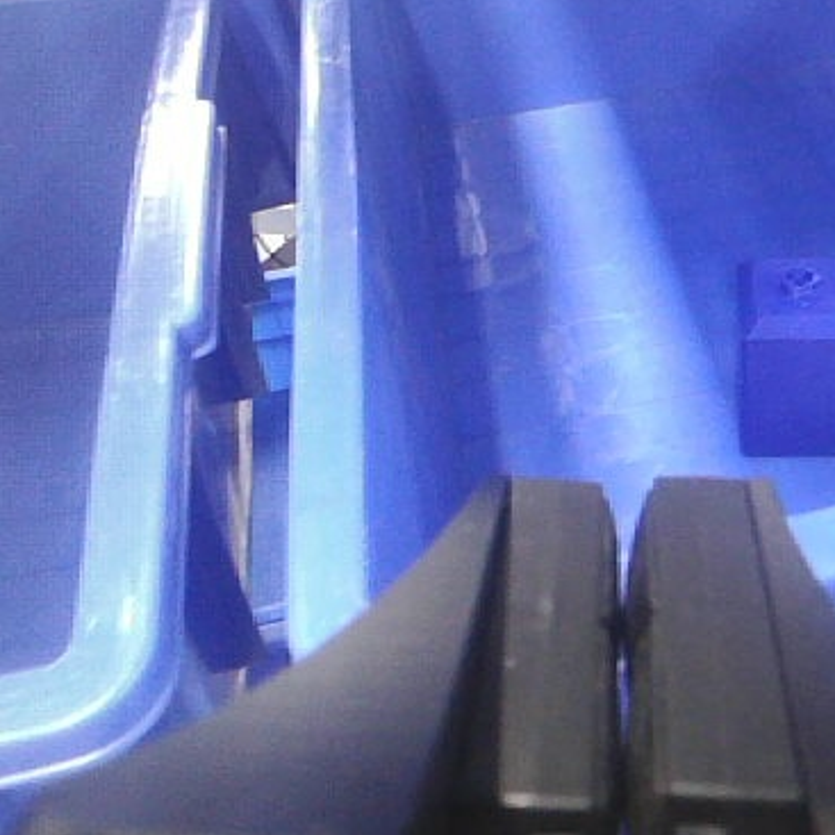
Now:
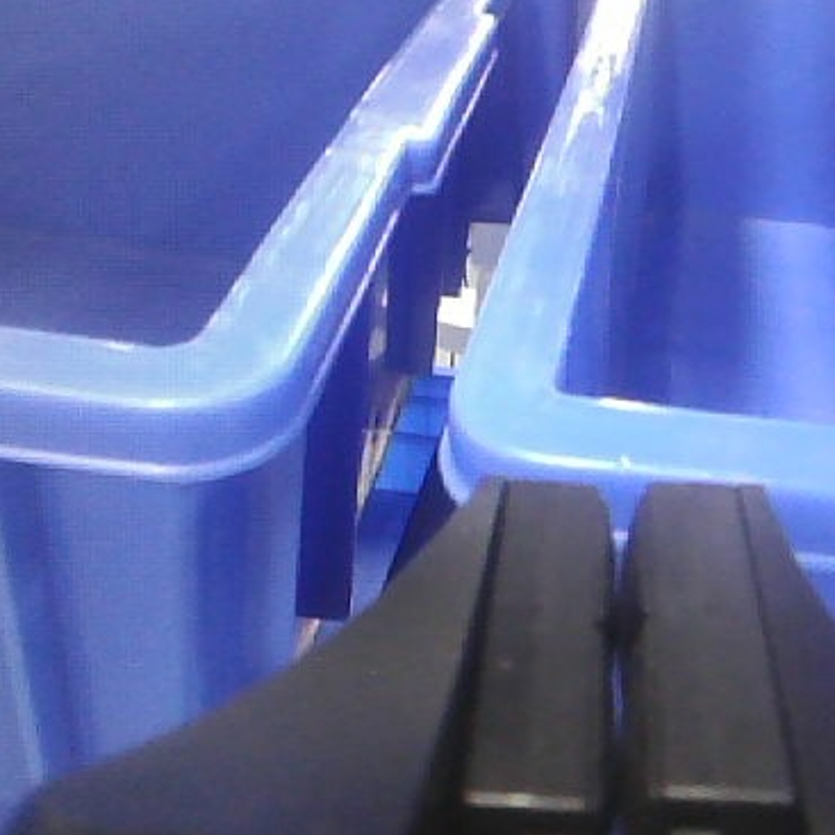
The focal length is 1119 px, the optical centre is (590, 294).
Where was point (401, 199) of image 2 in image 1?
[188, 373]
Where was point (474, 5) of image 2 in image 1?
[188, 86]
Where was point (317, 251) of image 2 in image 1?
[136, 500]
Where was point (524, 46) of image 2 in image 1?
[249, 51]
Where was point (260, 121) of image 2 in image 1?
[16, 200]
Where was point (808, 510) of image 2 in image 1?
hidden
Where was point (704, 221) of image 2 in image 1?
[475, 132]
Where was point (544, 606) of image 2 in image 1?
on the gripper
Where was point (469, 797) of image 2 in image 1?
on the gripper
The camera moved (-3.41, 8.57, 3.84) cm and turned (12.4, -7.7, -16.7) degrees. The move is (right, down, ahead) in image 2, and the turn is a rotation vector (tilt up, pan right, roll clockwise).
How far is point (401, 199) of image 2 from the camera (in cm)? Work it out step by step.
Same point in image 1: (188, 373)
Lens distortion: small
Corrected for the turn = (188, 373) rotated by (-12.4, 7.7, 16.7) degrees = (300, 514)
Disparity in y = 514 - 199 = 315 px
Pixels from centre = 514 - 294 = 220 px
Depth = (focal length * move down - pixels from centre * move ahead) / disparity = (1119 * 8.57 - 220 * 3.84) / 315 = (9589.83 - 844.8) / 315 = 8745.03 / 315 = 27.8 cm
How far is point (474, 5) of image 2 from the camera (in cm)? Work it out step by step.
Same point in image 1: (188, 86)
Lens distortion: small
Corrected for the turn = (188, 86) rotated by (-12.4, 7.7, 16.7) degrees = (394, 251)
Disparity in y = 251 - 5 = 246 px
Pixels from centre = 251 - 294 = -43 px
Depth = (focal length * move down - pixels from centre * move ahead) / disparity = (1119 * 8.57 - (-43) * 3.84) / 246 = (9589.83 - (-165.12)) / 246 = 9754.95 / 246 = 39.7 cm
